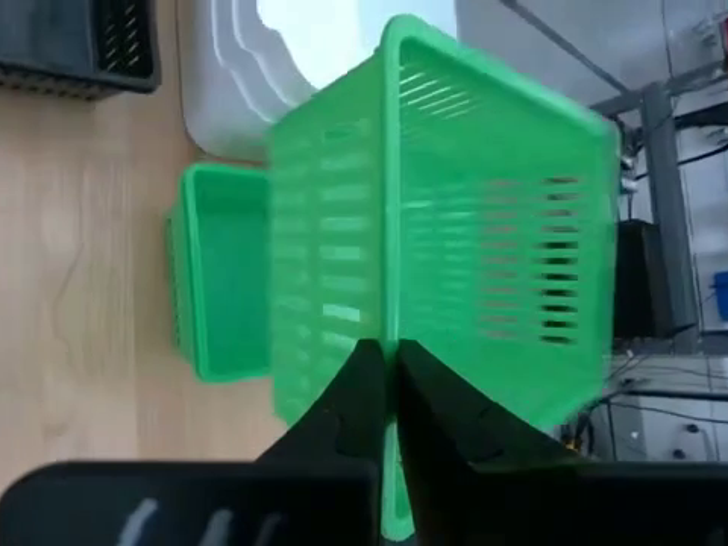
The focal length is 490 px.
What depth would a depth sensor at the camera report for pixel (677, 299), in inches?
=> 84.1in
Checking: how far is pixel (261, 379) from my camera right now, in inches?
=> 12.6in
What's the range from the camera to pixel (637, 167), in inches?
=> 102.4in
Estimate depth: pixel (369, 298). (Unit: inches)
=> 4.3in
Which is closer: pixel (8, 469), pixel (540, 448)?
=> pixel (540, 448)
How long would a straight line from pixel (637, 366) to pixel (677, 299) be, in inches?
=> 29.5in
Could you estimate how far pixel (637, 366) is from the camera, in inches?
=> 108.2in
